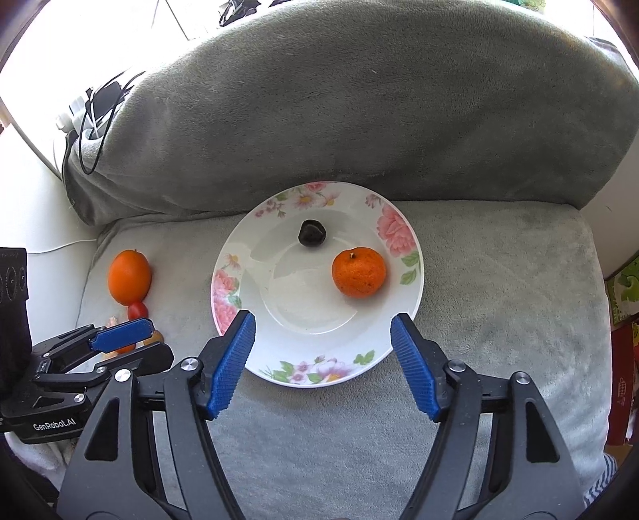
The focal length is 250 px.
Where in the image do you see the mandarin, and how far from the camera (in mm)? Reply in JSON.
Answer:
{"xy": [358, 272], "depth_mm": 171}

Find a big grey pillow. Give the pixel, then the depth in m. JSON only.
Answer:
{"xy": [359, 112], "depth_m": 0.153}

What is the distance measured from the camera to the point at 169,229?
316mm

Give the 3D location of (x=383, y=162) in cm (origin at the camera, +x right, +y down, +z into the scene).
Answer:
(5.3, -7.6, 19.5)

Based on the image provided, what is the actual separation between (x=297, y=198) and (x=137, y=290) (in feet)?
0.777

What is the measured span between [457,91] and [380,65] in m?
0.054

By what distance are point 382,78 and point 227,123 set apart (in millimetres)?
119

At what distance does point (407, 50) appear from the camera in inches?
4.05

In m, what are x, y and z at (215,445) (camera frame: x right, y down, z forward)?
(-0.097, 0.177, 0.159)

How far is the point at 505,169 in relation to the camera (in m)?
0.165

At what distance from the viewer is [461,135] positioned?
151 millimetres

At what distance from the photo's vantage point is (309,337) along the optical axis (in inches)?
7.41

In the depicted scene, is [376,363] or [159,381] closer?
[159,381]

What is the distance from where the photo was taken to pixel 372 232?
0.673 feet

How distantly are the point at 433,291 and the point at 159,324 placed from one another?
0.975 feet

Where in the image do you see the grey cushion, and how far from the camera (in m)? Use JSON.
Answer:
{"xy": [499, 288], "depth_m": 0.166}

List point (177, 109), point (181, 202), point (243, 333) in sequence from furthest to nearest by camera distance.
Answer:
1. point (181, 202)
2. point (177, 109)
3. point (243, 333)

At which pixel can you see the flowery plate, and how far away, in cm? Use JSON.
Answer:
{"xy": [236, 288], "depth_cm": 21.2}

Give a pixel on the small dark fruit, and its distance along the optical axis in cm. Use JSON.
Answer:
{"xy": [312, 233], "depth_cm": 21.6}

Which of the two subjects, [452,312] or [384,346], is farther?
[452,312]

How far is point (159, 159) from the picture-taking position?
0.187 metres

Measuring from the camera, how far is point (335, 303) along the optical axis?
200 mm
